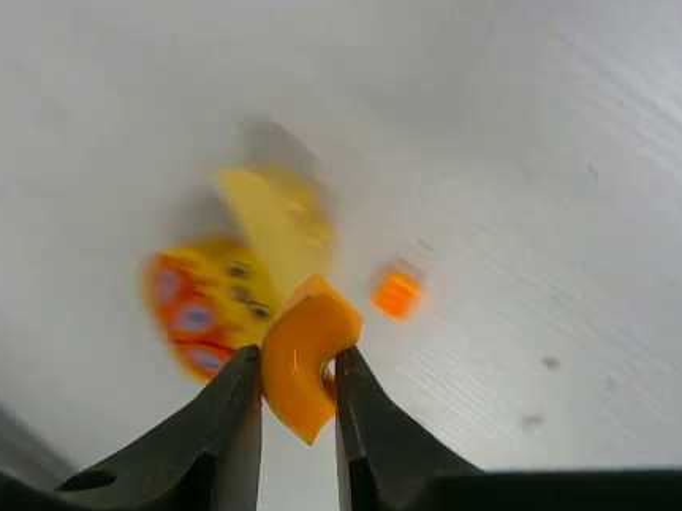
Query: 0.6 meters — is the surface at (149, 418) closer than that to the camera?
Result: Yes
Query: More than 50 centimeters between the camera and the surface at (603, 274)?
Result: No
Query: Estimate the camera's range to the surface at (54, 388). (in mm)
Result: ~328 millimeters
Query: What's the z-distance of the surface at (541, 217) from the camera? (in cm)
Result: ~24.6 centimeters
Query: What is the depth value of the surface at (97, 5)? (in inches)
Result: ~10.8 inches
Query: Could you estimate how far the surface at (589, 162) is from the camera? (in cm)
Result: ~23.8 centimeters
